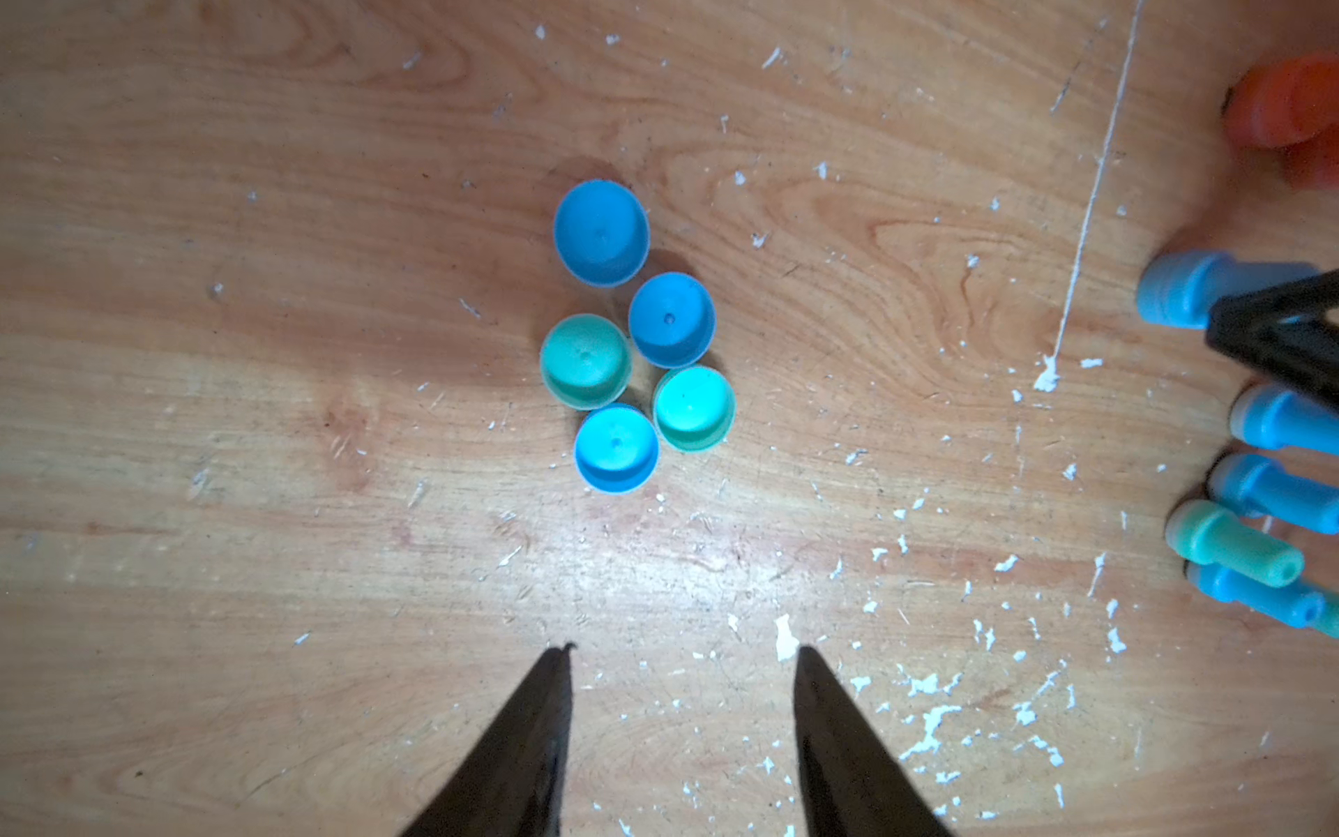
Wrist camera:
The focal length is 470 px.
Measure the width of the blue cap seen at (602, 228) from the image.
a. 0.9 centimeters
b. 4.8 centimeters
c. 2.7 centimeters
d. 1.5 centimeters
c.

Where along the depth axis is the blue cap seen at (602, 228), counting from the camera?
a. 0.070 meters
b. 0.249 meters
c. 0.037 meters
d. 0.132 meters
d.

